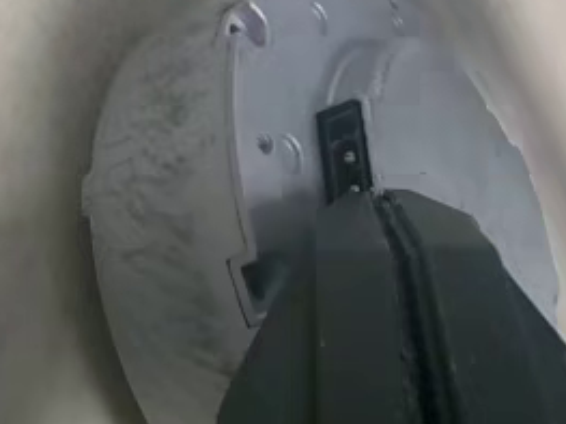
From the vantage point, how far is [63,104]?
0.411 feet

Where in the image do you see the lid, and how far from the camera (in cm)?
[422, 143], 13.5 cm

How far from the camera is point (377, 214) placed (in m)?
0.087

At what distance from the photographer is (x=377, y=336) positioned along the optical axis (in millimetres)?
69

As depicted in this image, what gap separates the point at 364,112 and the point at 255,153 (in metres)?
0.026

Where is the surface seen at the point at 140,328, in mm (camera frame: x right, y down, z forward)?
(-19, 15, 113)

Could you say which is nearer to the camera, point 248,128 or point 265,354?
point 265,354

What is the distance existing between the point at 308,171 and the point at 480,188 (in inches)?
1.74

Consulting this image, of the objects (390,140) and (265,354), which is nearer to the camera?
(265,354)

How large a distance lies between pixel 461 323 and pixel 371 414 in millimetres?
12

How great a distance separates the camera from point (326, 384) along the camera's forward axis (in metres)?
0.065

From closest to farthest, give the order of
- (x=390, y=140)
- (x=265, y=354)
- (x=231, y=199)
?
1. (x=265, y=354)
2. (x=231, y=199)
3. (x=390, y=140)

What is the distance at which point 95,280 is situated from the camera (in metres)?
0.121

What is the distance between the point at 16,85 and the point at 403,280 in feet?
0.225

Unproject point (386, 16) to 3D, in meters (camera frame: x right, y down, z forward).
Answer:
(0.017, -0.033, 0.141)

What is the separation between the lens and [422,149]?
0.439 ft

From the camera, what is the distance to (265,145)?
0.106 meters

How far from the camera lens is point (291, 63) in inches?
4.59
